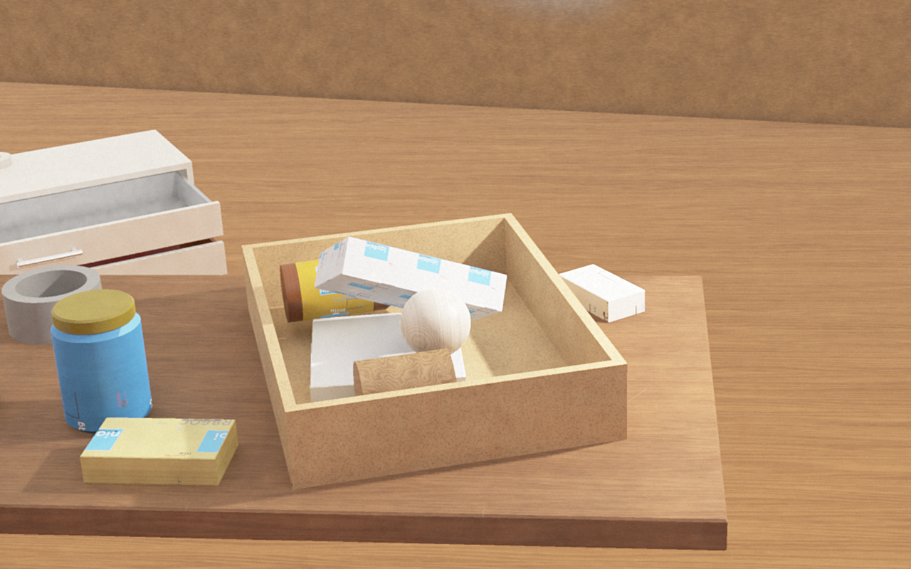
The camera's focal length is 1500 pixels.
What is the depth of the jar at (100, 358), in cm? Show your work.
Physical size ~ 12.0 cm
Endpoints: (89, 290), (110, 416)
Apparent size = sqrt((110 - 89)**2 + (416 - 290)**2) = 128 px
Distance = focal length * physical size / apparent size = 1500 * 12.0 / 128 = 140.6 cm
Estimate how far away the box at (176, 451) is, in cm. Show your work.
Physical size ~ 12.9 cm
Endpoints: (84, 450), (234, 452)
Apparent size = sqrt((234 - 84)**2 + (452 - 450)**2) = 150 px
Distance = focal length * physical size / apparent size = 1500 * 12.9 / 150 = 129.0 cm
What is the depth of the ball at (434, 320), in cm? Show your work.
Physical size ~ 6.5 cm
Endpoints: (400, 318), (469, 322)
Apparent size = sqrt((469 - 400)**2 + (322 - 318)**2) = 69 px
Distance = focal length * physical size / apparent size = 1500 * 6.5 / 69 = 141.3 cm
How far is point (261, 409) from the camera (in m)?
1.424
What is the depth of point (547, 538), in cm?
123.5
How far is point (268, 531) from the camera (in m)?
1.262
